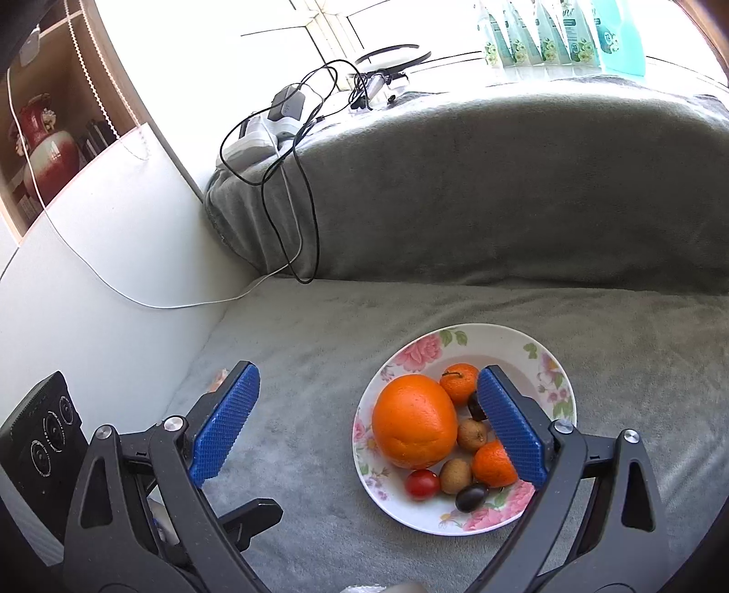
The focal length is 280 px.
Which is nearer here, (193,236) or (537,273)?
(537,273)

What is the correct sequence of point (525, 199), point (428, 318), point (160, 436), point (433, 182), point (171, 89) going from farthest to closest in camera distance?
point (171, 89) → point (428, 318) → point (433, 182) → point (525, 199) → point (160, 436)

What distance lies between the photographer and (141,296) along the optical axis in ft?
1.152

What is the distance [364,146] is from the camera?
249 mm

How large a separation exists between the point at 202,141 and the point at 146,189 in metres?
0.142

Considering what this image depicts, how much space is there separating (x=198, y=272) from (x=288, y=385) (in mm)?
288

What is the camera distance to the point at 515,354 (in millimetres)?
206

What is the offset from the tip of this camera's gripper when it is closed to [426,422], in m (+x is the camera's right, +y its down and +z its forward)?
(0.038, 0.051, 0.036)

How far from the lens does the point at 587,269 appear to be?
9.01 inches

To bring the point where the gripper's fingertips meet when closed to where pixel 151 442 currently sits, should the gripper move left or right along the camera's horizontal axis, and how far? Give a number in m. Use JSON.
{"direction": "left", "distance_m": 0.064}

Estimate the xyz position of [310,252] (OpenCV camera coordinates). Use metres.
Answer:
(-0.086, -0.053, 0.422)

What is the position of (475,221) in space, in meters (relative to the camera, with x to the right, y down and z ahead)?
(0.111, -0.068, 0.264)

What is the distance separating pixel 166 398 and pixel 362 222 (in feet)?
1.469

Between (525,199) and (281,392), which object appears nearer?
(525,199)

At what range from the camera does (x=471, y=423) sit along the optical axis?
181 mm

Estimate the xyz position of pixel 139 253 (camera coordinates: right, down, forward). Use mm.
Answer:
(-369, -55, 344)

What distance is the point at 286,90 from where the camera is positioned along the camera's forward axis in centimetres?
34.8

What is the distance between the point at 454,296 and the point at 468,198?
0.357 ft

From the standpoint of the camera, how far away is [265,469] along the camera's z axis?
24.0 centimetres

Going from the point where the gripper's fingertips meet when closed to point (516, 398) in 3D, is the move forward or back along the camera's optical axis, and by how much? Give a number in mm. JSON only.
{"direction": "back", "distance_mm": 49}

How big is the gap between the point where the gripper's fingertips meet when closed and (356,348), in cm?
18.5

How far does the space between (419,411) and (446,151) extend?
21.2 centimetres

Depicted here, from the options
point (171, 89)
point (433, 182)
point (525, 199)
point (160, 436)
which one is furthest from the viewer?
point (171, 89)

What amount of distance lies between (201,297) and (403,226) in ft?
1.251

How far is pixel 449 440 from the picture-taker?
0.164 meters

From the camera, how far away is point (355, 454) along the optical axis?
19.7cm

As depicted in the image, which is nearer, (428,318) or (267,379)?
(428,318)
